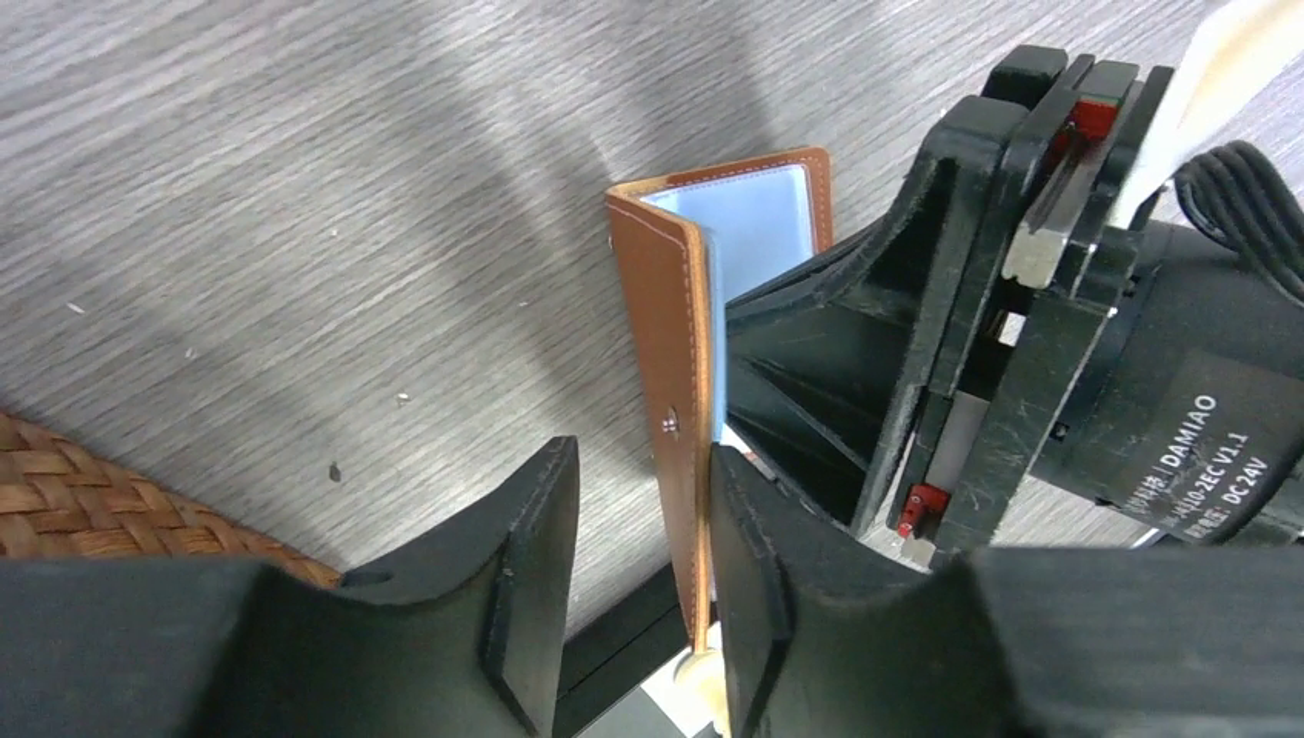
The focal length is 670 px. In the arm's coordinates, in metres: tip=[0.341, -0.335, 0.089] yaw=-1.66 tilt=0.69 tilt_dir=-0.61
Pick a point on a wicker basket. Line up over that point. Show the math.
Wicker basket: pixel (83, 508)
Going straight down, the gripper lands at: (555, 371)
Gap right in the image ~ -0.116 m
Gap up in the image ~ -0.011 m
Image right, in the arm's axes = (cos(yaw), sin(yaw)) = (cos(-1.66), sin(-1.66)) = (-0.089, -0.996)
Image up, in the arm's axes = (-sin(yaw), cos(yaw)) = (0.996, -0.089)
Move = gap right * image right + gap up * image up = -0.116 * (-0.089, -0.996) + (-0.011) * (0.996, -0.089) = (-0.001, 0.117) m
Goal = tip + move = (0.341, -0.335) + (-0.001, 0.117) = (0.340, -0.218) m
Length of the move = sqrt((-0.001)**2 + 0.117**2) = 0.117 m
Lined up to begin with (within 0.02 m)? 0.117 >= 0.02, so no
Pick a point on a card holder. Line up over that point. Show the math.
Card holder: pixel (740, 226)
Going straight down, the gripper lands at: (555, 371)
Gap right in the image ~ 0.063 m
Gap up in the image ~ 0.044 m
Image right, in the arm's axes = (cos(yaw), sin(yaw)) = (cos(-1.66), sin(-1.66)) = (-0.089, -0.996)
Image up, in the arm's axes = (-sin(yaw), cos(yaw)) = (0.996, -0.089)
Move = gap right * image right + gap up * image up = 0.063 * (-0.089, -0.996) + 0.044 * (0.996, -0.089) = (0.038, -0.067) m
Goal = tip + move = (0.341, -0.335) + (0.038, -0.067) = (0.379, -0.402) m
Length of the move = sqrt(0.038**2 + (-0.067)**2) = 0.077 m
Lined up to begin with (within 0.02 m)? 0.077 >= 0.02, so no
